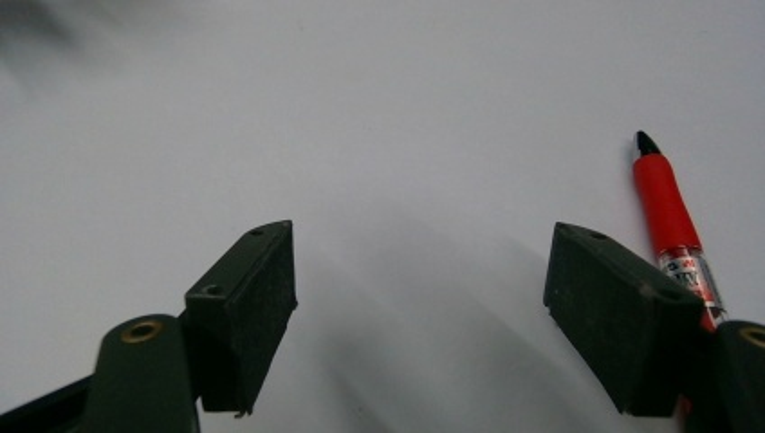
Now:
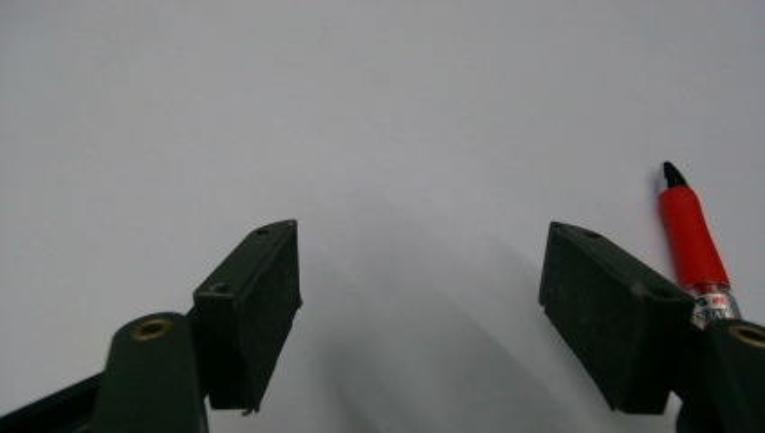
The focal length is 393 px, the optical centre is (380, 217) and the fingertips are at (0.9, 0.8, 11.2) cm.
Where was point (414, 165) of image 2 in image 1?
[395, 156]
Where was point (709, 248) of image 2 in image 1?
[682, 213]
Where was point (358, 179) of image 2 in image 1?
[340, 174]
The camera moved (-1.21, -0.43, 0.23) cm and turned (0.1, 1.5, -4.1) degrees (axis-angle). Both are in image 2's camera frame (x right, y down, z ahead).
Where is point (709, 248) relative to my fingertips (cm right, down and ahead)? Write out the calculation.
Same point in image 1: (682, 213)
Lens distortion: small
With the camera's turn undone = (682, 213) rotated by (-0.1, -1.5, 4.1) degrees = (665, 235)
Parallax in x = 665 - 709 = -44 px
Pixels from centre = 665 - 380 = 285 px
Depth = (focal length * move right - pixels from centre * move ahead) / parallax = (393 * (-1.21) - 285 * 0.23) / (-44) = (-475.53 - 65.55) / (-44) = -541.08 / (-44) = 12.3 cm
Right of the camera = (x - centre x) * depth / focal length = (709 - 380) * 12.3 / 393 = 10.3 cm
Down from the camera = (y - centre y) * depth / focal length = (248 - 217) * 12.3 / 393 = 1.0 cm
Offset = (right, down, depth) - fingertips = (10.3, 1.0, 12.3) - (0.9, 0.8, 11.2) = (9.4, 0.2, 1.1) cm
Between the fingers? no
